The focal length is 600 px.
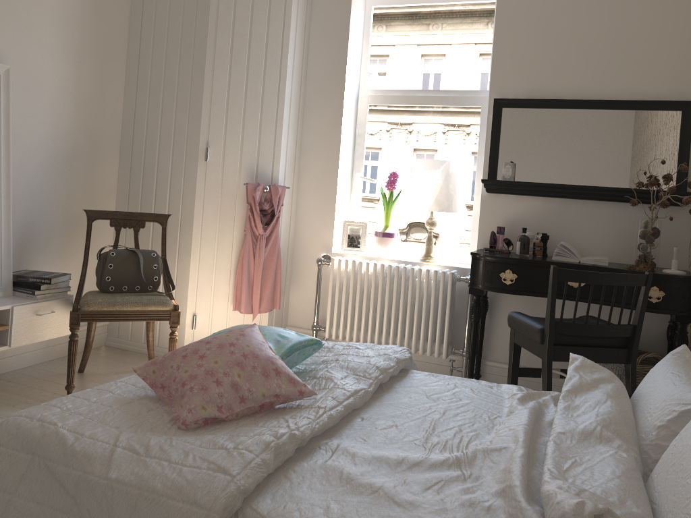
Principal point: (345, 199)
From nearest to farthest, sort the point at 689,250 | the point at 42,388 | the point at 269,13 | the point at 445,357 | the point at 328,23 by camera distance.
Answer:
the point at 42,388, the point at 689,250, the point at 445,357, the point at 269,13, the point at 328,23

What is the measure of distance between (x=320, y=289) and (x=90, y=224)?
1.45 m

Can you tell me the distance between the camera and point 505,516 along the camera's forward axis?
3.74ft

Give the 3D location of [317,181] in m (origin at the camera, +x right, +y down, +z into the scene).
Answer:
(-0.19, -0.12, 4.03)

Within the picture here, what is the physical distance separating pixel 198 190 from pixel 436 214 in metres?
1.55

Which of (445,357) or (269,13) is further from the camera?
(269,13)

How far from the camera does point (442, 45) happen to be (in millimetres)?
4024

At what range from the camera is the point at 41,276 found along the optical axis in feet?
9.91

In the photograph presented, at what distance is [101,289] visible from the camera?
120 inches

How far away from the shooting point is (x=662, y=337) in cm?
325

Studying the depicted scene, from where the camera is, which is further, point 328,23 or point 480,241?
point 328,23

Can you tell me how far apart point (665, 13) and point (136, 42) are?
124 inches

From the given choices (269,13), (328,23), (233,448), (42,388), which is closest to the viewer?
(233,448)

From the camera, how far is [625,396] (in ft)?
5.57

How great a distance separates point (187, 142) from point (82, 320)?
124 cm

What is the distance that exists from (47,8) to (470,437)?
308 centimetres

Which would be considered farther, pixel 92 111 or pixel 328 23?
pixel 328 23

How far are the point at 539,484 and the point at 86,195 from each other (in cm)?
312

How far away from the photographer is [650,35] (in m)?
3.30

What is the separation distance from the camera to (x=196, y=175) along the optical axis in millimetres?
3613

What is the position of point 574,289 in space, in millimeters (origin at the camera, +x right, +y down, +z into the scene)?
(1181, 464, 3068)

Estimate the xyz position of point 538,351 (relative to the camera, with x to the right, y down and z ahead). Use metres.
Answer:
(0.84, 0.66, 2.58)

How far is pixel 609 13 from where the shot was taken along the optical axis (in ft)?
11.1
